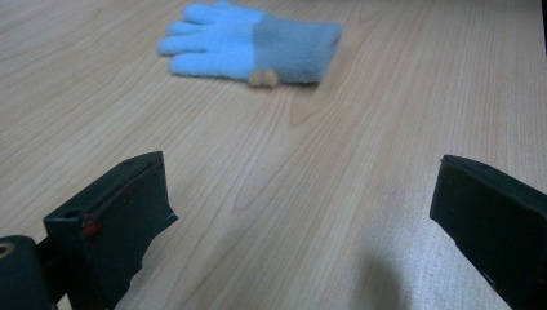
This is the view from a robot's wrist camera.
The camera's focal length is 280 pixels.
> How far does the camera sit from the spot at (94, 79)? Answer in m. Answer in a sentence.
It's about 0.190 m away.
> Estimate depth: the spot at (481, 26). Answer in m. Tell me briefly.
About 0.219 m from the camera.
> For this image, determine the depth of the spot at (25, 141). Answer in m. Tell me briefly.
0.157 m from the camera.
